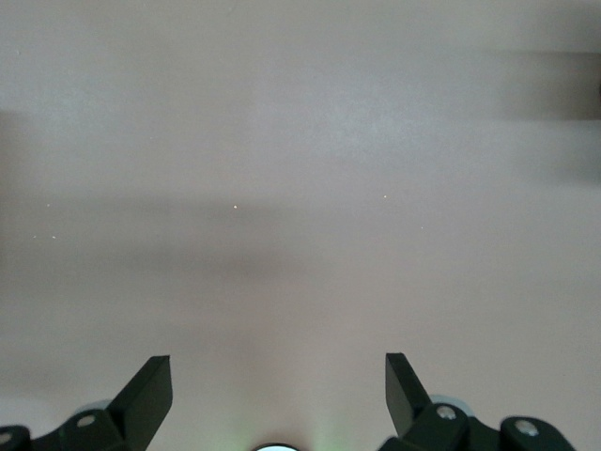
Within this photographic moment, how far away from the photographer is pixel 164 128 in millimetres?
580

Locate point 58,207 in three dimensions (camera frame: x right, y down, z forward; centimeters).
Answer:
(-41.1, -3.3, 60.6)

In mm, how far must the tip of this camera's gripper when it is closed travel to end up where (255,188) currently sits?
456

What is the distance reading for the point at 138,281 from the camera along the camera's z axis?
2.074 feet

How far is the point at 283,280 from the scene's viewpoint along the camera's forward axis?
63.0 cm

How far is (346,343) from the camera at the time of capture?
25.69 inches

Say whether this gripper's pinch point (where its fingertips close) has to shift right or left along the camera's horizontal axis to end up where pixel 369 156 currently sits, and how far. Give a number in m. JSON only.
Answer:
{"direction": "right", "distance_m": 0.119}

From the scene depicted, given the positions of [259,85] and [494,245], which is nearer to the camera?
[259,85]

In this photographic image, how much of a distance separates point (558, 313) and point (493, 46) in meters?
0.467

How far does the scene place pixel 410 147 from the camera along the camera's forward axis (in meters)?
0.584

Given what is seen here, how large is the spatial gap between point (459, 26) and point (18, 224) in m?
0.785

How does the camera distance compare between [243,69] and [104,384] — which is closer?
[243,69]

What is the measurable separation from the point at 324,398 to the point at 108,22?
0.729 metres

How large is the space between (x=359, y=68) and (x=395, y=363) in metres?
0.517

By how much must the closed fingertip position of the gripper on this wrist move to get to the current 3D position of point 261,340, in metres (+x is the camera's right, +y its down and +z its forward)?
(-0.063, 0.144, 0.489)

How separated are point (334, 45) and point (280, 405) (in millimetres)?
632

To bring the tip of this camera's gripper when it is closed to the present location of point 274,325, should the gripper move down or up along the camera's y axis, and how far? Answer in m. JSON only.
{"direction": "down", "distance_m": 0.116}

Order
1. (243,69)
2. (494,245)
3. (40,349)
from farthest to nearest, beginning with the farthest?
(40,349)
(494,245)
(243,69)

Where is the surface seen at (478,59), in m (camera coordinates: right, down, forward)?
(0.272, -0.259, 0.557)

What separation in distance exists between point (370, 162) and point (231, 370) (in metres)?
0.447

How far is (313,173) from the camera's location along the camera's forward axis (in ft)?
1.945

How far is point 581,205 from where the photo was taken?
60.0 centimetres

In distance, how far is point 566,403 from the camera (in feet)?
2.212

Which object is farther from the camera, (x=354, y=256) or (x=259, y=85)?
(x=354, y=256)

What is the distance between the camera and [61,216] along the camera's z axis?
609 millimetres

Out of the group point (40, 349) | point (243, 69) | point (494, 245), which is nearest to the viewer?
point (243, 69)

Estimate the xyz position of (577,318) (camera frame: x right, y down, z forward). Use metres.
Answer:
(0.490, 0.162, 0.640)
